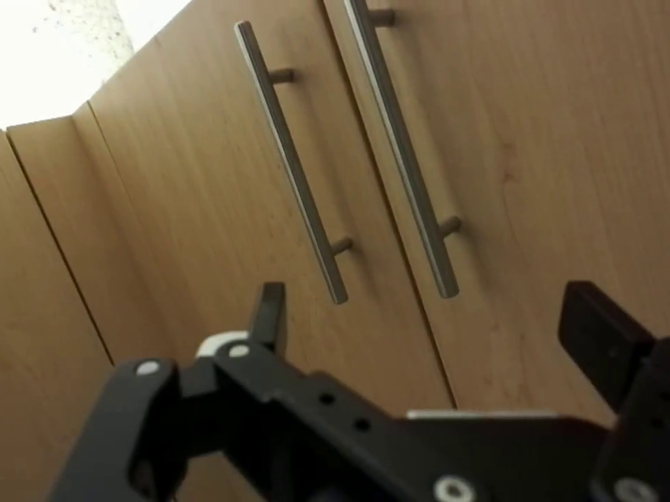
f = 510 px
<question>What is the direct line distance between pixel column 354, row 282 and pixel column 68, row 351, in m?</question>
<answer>0.354 m.</answer>
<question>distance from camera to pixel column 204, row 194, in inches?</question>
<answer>18.9 in.</answer>
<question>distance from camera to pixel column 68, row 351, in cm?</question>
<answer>55.2 cm.</answer>
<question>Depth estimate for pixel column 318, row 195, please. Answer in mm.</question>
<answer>383 mm.</answer>
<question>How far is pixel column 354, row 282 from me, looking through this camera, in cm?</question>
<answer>39.0 cm.</answer>
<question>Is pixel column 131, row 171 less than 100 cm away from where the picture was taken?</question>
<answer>Yes.</answer>
